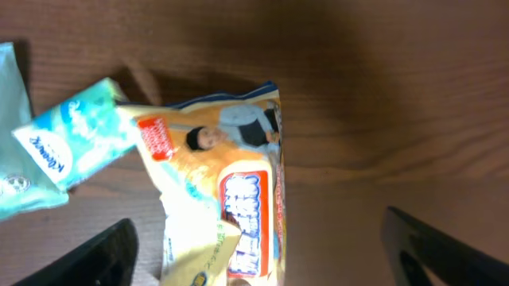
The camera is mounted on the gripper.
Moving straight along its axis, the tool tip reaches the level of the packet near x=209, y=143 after 0.058 m.
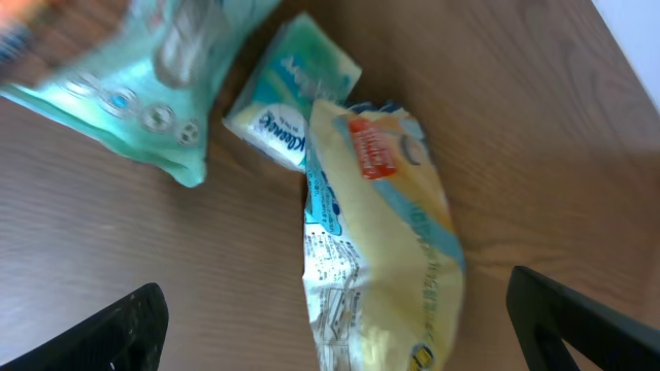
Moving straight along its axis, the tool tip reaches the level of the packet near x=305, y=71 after 0.116 m.
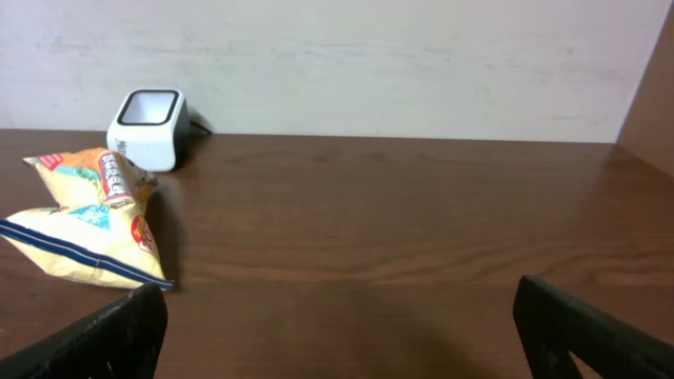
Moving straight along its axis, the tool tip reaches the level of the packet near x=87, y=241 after 0.170 m.
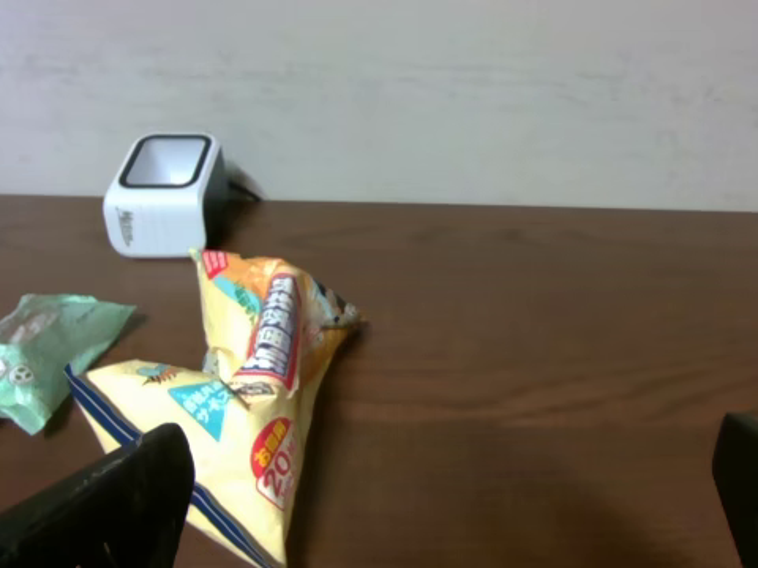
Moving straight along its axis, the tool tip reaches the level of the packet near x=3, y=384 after 0.164 m.
